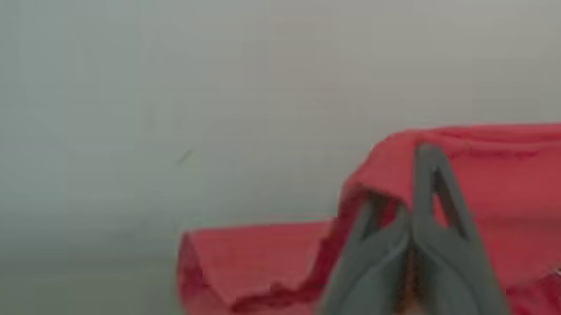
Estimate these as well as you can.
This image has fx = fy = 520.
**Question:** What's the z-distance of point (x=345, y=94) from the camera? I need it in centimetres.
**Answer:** 41.2 cm

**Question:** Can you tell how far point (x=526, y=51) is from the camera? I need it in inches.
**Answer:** 16.0 in

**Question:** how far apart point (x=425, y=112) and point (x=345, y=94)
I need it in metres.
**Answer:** 0.069 m

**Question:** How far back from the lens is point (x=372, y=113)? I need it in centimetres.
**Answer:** 41.9 cm

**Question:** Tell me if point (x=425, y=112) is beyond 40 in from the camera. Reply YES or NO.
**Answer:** NO

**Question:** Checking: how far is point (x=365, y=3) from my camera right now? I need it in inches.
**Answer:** 14.3 in

